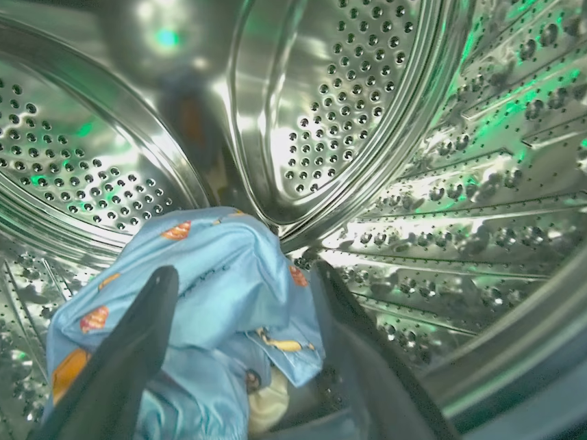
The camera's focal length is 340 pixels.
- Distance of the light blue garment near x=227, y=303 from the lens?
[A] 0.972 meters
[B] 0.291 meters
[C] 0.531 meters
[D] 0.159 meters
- D
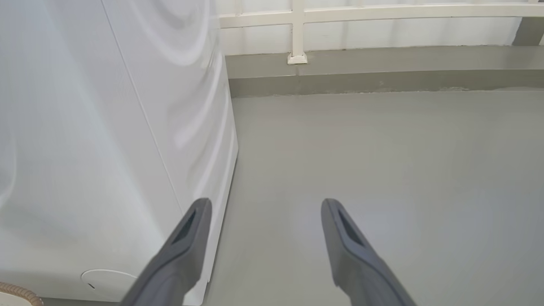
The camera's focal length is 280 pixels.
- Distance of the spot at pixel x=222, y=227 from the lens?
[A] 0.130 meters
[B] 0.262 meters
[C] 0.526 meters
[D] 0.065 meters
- C
